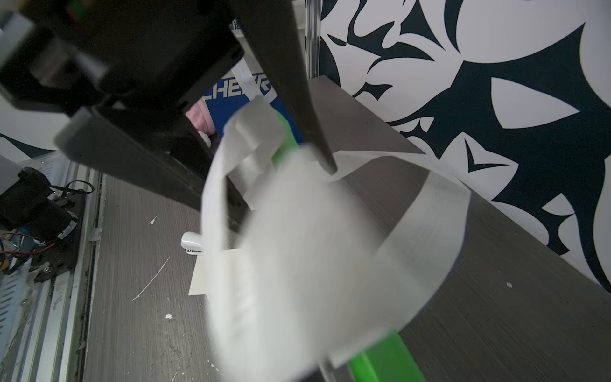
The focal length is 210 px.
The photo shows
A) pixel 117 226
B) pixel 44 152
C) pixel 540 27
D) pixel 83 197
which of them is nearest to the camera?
pixel 540 27

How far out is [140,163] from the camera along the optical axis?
0.081 meters

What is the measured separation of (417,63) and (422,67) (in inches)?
0.52

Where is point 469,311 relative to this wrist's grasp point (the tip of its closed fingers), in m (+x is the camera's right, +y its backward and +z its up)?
(0.245, -0.204, -0.105)

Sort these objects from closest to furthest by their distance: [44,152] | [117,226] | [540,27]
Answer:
[540,27] → [117,226] → [44,152]

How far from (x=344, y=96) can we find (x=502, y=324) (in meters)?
0.595

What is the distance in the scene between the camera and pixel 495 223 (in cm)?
37.6

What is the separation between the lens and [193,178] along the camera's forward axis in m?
0.094

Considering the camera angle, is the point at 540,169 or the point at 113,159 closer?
the point at 113,159

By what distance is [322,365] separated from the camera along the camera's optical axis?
2.50 inches

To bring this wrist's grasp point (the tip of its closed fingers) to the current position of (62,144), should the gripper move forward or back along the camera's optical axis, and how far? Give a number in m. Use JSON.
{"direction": "back", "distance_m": 0.022}

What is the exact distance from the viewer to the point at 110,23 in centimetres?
6.5

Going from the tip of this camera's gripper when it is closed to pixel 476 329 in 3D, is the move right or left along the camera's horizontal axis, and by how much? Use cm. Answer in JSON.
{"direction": "right", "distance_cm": 24.4}

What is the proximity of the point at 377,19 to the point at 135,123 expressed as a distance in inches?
23.79

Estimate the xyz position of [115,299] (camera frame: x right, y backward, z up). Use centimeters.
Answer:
(-29.1, -34.8, -16.3)

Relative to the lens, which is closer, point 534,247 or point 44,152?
point 534,247

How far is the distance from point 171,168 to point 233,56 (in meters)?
0.067

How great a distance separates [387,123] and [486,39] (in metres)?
0.245

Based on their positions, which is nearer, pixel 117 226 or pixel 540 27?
pixel 540 27

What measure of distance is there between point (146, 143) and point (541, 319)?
1.561 ft

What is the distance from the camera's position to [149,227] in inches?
16.80

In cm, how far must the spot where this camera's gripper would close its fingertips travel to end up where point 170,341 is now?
31.4

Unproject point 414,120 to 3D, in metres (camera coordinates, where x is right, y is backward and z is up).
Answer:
(0.283, -0.504, 0.159)

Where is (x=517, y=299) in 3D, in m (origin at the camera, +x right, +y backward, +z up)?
(0.318, -0.304, -0.142)

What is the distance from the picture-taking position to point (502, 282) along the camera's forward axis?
0.318 meters

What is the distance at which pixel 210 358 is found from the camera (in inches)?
11.46

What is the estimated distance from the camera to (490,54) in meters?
0.348
